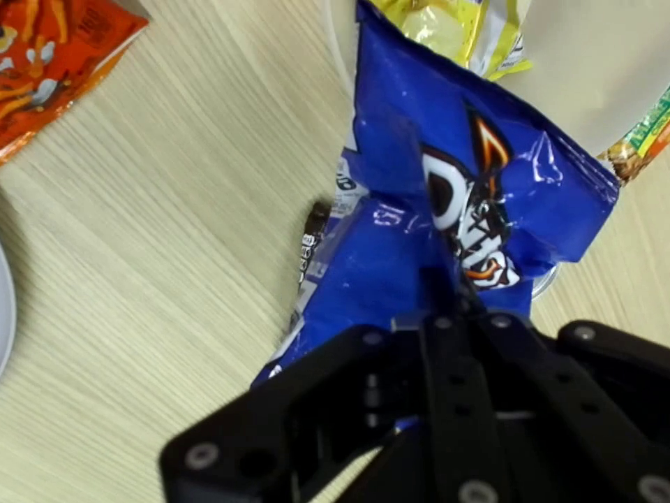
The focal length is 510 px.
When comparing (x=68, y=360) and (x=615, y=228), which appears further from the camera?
(x=615, y=228)

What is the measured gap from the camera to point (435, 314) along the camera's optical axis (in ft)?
0.43

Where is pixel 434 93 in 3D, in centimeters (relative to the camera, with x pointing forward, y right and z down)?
(13.6, 2.7, -4.2)

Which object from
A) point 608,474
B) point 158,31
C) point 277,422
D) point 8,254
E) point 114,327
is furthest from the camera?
point 114,327

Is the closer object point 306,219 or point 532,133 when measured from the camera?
point 532,133

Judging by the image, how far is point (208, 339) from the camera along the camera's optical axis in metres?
0.37

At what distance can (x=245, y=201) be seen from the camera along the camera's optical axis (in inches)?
12.92

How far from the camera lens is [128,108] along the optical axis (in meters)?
0.29

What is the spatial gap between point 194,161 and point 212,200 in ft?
0.09

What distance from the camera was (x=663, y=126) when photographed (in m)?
0.35

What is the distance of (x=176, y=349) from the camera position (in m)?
0.37

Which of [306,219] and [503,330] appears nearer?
[503,330]

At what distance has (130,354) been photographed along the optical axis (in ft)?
1.19

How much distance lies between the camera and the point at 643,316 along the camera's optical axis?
0.46 metres

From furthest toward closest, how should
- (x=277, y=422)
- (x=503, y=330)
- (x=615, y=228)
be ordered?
(x=615, y=228) → (x=503, y=330) → (x=277, y=422)

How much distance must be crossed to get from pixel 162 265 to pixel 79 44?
13.8cm

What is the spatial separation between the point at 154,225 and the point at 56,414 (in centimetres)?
16.5

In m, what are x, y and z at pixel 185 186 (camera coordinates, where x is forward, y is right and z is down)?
(0.317, -0.092, -0.040)

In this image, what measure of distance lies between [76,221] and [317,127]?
156 millimetres

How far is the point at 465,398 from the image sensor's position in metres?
0.09

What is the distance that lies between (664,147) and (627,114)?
0.05 meters

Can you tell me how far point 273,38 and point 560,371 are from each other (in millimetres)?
252

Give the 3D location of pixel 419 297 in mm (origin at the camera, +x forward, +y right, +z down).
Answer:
(154, 26, 14)
